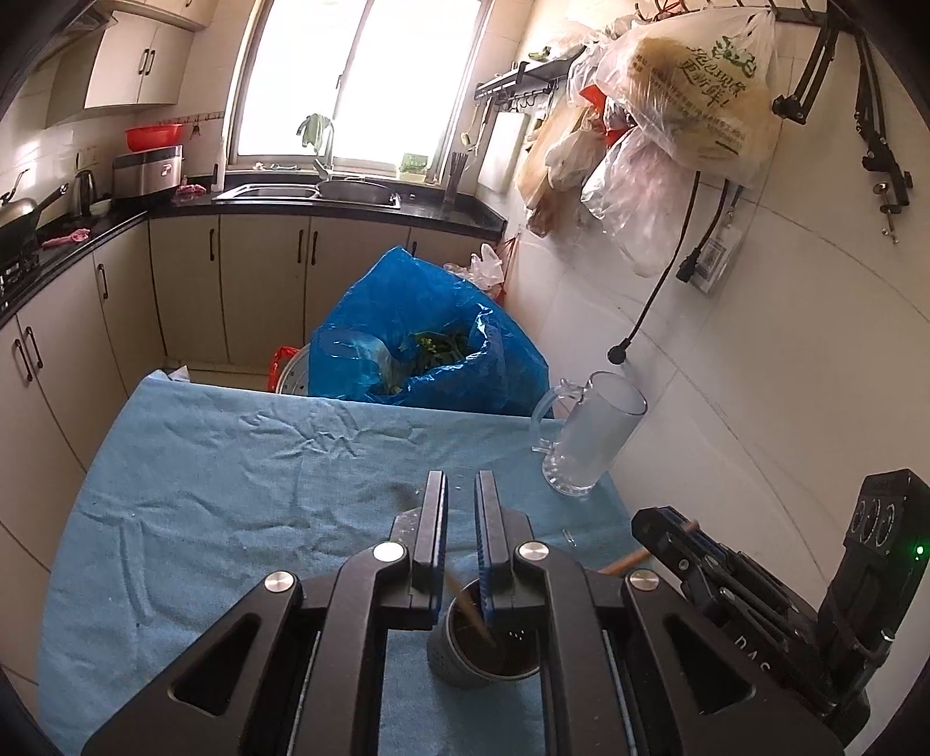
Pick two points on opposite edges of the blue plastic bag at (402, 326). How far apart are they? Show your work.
Real size ≈ 39.8 cm
Opposite edges: (327, 319), (529, 339)
Size in pixels = √((529 - 327)² + (339 - 319)²) = 203 px
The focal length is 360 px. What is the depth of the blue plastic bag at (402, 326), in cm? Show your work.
Depth = focal length × real size / size in pixels = 360 × 39.8 / 203 = 70.6 cm
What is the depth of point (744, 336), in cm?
38.1
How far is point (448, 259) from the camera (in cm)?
129.8
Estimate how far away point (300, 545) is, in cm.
29.8
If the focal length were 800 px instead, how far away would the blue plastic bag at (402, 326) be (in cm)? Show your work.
Depth = focal length × real size / size in pixels = 800 × 39.8 / 203 = 156.8 cm
